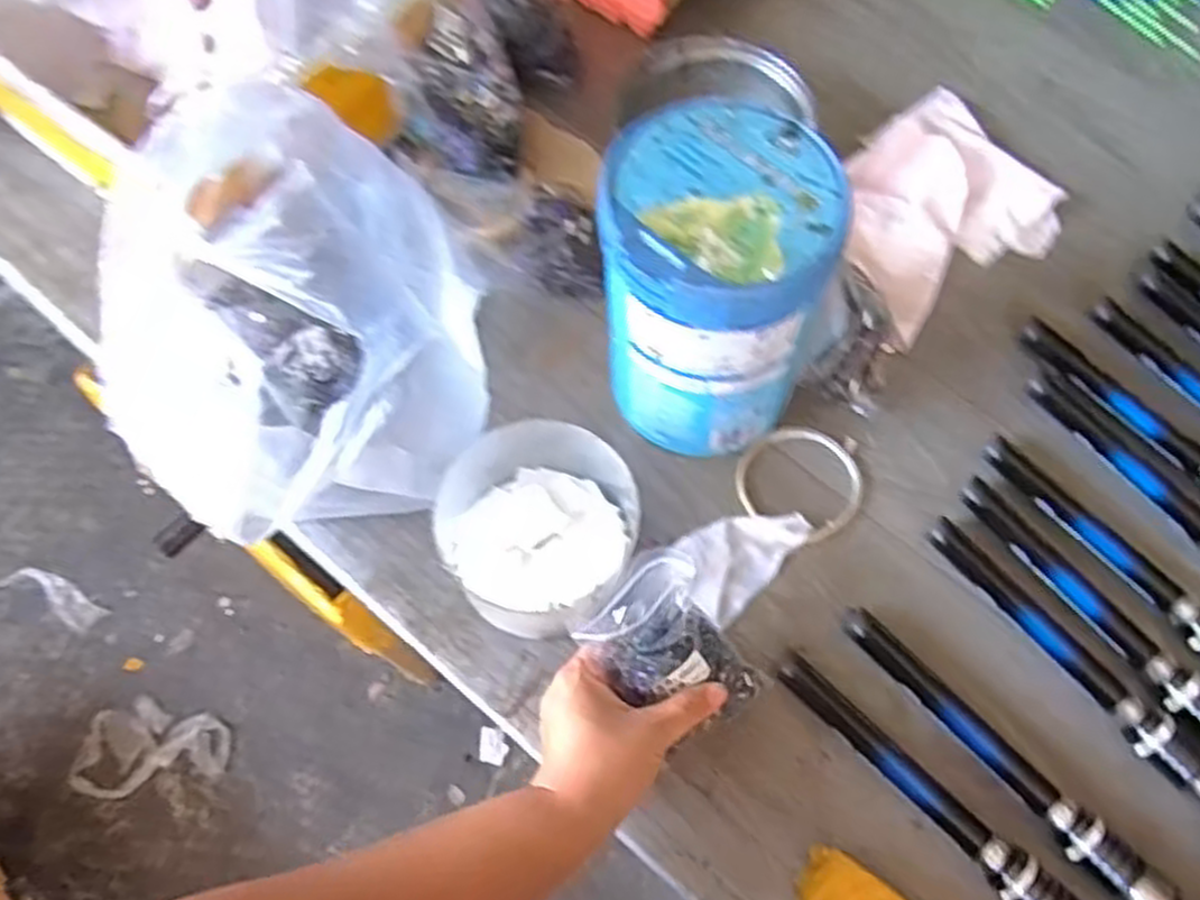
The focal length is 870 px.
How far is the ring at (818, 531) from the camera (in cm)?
58.6
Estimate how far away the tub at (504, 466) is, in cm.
52.8
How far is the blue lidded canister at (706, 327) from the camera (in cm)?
52.6
